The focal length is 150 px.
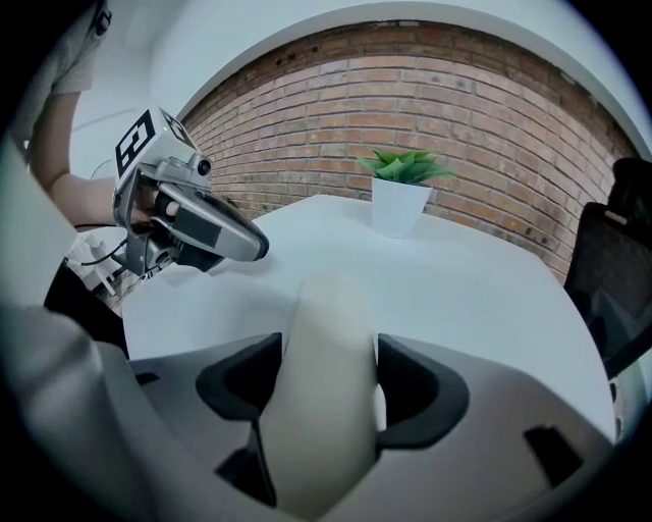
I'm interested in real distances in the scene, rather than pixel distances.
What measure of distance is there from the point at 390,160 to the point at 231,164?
43.50 inches

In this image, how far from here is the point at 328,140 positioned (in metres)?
0.54

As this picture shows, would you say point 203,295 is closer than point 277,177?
Yes

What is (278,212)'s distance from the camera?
0.39 m

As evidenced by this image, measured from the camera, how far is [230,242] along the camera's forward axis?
0.11 m

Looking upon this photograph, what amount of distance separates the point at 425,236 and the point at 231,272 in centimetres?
35.7

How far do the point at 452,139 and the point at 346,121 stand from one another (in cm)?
38.4

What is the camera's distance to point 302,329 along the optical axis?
12.7cm

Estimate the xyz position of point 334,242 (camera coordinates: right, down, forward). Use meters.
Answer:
(0.010, -0.031, 0.262)

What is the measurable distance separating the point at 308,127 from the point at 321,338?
76.7 centimetres

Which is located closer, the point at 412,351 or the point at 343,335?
the point at 412,351

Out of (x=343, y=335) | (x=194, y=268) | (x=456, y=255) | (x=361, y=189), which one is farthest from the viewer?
(x=361, y=189)

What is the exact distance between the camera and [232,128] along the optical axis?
0.69m

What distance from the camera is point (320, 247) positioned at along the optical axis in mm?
248

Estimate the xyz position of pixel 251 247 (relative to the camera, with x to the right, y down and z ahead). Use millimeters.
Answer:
(-64, -11, 120)

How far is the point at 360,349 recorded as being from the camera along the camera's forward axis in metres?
0.11

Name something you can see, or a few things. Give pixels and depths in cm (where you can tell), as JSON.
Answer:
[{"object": "glasses case", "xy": [324, 307]}, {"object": "green plant", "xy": [399, 194], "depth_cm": 21.7}, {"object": "brick wall", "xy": [408, 92]}]

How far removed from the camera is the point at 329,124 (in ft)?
1.65
